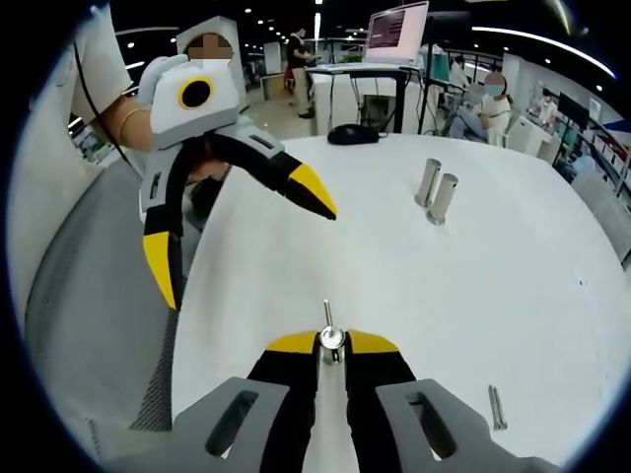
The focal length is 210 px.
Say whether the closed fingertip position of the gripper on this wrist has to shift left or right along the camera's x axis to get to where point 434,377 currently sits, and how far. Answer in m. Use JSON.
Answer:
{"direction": "right", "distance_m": 0.084}

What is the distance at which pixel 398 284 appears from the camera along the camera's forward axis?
18.8cm

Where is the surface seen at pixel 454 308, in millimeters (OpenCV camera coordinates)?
(121, 65, 164)

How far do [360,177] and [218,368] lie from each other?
1.001 ft

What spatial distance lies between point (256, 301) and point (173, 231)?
10.2cm

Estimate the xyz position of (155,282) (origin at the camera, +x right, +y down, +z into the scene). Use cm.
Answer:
(-19.7, 4.9, 17.8)

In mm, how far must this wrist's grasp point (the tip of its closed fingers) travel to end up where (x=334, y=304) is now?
54

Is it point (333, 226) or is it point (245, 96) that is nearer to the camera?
point (333, 226)

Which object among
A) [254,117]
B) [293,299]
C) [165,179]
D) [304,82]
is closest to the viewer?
[165,179]

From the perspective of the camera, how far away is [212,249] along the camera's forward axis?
0.228 metres

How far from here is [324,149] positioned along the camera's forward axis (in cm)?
38.7

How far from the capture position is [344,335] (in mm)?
112

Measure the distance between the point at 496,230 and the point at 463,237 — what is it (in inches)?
2.89

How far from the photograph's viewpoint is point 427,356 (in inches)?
5.48

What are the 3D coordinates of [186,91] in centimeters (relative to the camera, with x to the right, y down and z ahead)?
(-9.7, -10.4, 9.2)

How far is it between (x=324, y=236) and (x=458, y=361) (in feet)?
0.616

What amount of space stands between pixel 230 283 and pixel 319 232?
0.374 feet

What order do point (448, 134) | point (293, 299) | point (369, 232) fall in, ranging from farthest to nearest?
point (448, 134)
point (369, 232)
point (293, 299)

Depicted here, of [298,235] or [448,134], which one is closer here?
[298,235]

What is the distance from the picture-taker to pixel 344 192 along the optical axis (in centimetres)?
28.5

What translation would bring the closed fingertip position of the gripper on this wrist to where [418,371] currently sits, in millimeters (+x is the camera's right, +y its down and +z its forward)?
(70, 44, 6)

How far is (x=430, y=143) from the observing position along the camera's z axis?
1.356 ft

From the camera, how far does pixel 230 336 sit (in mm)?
159

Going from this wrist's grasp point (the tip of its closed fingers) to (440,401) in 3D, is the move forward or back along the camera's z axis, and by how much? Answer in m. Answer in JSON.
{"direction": "back", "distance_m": 0.082}

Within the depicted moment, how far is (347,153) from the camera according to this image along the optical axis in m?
0.371

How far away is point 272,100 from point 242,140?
19.008 ft

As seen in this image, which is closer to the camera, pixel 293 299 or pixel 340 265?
pixel 293 299
